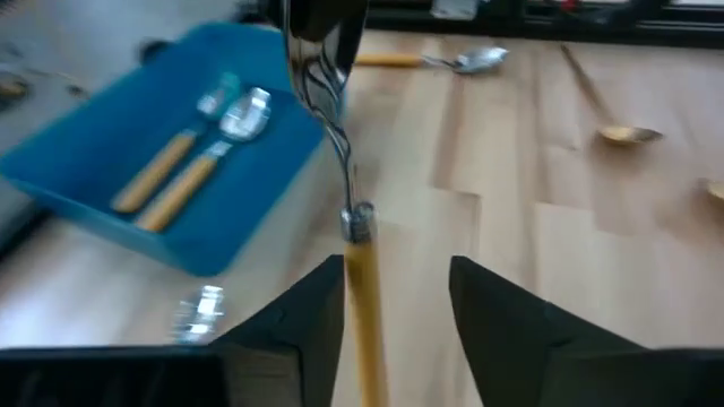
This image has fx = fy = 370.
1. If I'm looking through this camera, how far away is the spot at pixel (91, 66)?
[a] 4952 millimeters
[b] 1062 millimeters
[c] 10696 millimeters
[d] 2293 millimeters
d
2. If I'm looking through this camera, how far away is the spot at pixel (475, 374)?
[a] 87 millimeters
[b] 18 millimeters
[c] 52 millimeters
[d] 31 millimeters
a
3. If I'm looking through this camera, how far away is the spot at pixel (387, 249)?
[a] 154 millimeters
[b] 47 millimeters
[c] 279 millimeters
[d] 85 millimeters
c
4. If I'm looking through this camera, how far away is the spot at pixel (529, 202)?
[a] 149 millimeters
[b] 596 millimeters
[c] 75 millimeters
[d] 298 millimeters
d
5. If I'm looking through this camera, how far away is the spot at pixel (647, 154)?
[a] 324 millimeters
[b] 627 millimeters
a
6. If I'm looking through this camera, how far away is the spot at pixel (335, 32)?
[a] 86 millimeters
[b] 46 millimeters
a
